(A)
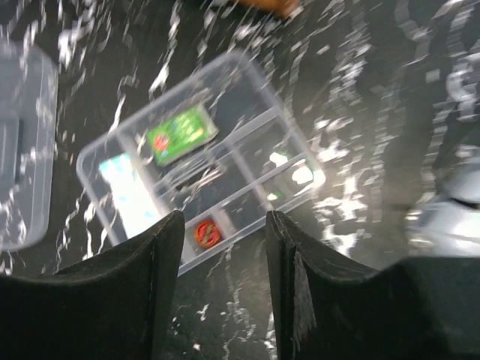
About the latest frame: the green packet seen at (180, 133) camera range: 28.0 cm.
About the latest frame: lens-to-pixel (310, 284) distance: 6.5 cm.
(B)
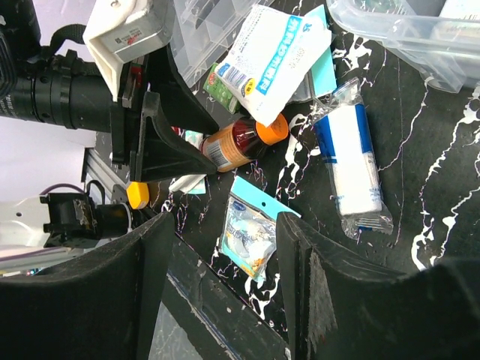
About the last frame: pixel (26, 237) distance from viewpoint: 41.3 cm.
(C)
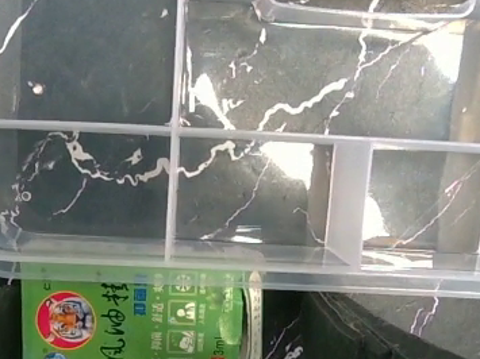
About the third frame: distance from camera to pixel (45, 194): 14.3 cm.
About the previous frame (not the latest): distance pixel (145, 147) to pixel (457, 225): 24.1 cm.
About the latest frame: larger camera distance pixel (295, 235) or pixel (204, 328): Pixel (295, 235).
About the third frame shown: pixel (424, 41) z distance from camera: 15.3 cm.
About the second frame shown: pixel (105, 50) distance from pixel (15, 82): 8.6 cm.
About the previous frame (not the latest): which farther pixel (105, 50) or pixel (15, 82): Pixel (15, 82).
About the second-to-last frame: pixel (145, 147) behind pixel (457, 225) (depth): 6.7 cm.
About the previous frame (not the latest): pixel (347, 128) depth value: 21.7 cm.
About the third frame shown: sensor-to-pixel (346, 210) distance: 14.9 cm.
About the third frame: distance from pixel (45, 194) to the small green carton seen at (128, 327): 4.5 cm.
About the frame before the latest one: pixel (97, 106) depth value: 23.0 cm.
